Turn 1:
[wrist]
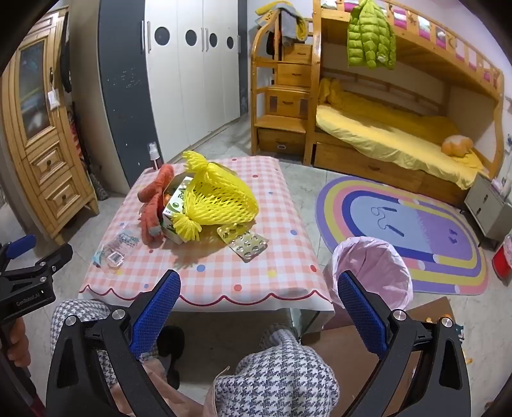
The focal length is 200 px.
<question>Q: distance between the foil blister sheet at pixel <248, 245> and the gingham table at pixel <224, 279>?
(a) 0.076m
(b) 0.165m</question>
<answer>(a)</answer>
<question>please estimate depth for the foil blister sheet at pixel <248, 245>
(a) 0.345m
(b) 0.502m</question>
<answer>(a)</answer>
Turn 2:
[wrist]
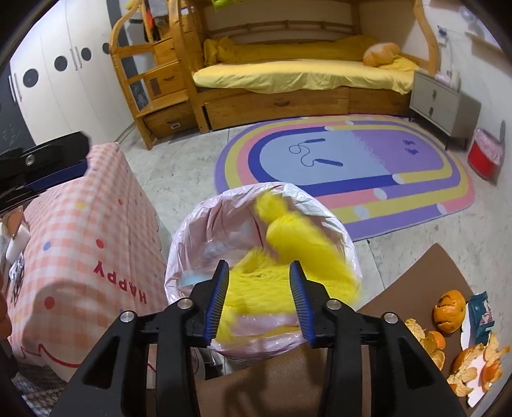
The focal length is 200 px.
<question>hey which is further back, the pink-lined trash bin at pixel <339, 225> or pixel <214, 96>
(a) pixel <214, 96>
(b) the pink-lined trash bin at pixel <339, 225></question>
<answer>(a)</answer>
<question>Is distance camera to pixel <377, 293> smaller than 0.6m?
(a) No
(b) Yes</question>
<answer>(b)</answer>
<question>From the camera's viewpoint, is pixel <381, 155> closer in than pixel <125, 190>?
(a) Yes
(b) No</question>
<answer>(b)</answer>
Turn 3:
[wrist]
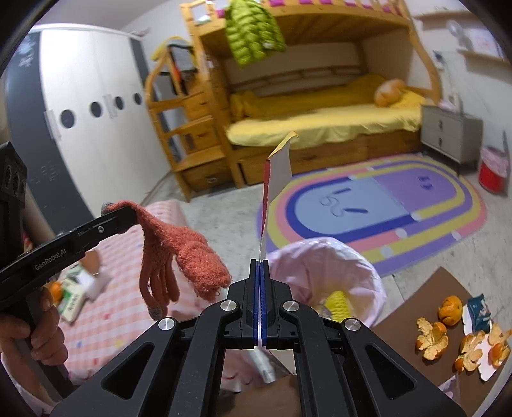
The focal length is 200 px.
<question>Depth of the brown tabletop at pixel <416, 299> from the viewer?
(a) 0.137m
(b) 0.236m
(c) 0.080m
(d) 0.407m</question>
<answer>(b)</answer>
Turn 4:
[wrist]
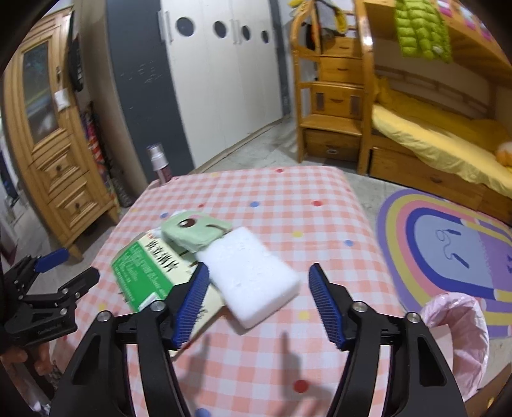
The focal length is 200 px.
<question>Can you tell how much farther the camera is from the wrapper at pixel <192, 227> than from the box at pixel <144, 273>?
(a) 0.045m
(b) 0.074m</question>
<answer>(a)</answer>
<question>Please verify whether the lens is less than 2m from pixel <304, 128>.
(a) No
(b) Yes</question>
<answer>(b)</answer>
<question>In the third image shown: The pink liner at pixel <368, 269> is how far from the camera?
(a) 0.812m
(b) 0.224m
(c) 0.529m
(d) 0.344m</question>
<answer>(d)</answer>
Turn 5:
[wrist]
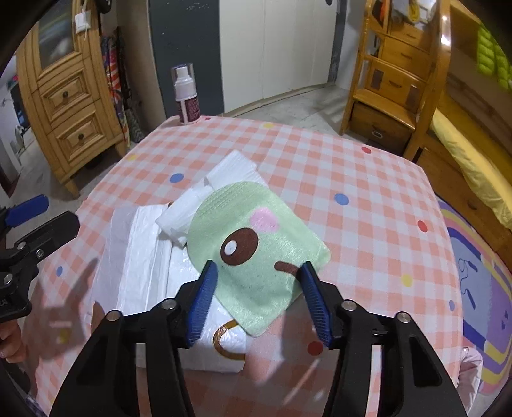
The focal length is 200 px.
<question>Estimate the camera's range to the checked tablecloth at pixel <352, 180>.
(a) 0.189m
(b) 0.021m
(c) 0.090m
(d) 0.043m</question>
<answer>(a)</answer>
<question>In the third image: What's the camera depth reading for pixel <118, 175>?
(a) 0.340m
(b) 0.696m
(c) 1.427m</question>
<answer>(c)</answer>
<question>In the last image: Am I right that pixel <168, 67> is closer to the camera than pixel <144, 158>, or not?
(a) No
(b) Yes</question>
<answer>(a)</answer>
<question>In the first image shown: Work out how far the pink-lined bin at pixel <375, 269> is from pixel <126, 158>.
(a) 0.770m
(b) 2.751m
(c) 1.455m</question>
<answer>(c)</answer>
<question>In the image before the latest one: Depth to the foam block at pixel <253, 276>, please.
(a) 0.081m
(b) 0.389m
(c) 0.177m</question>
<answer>(c)</answer>
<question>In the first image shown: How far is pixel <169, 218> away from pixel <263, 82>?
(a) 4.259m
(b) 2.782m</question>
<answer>(b)</answer>
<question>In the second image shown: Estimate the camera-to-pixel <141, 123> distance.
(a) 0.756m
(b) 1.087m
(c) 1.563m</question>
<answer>(b)</answer>
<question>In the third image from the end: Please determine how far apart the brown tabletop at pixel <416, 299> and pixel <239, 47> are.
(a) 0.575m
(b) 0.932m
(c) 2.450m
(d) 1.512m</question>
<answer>(d)</answer>
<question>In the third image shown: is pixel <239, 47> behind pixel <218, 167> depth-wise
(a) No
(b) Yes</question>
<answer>(a)</answer>
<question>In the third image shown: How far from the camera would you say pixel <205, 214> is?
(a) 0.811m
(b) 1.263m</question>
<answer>(b)</answer>
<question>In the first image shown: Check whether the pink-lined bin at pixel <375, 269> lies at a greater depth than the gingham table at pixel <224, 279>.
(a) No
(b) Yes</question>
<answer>(b)</answer>
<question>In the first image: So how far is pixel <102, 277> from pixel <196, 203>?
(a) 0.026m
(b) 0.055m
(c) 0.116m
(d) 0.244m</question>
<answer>(d)</answer>
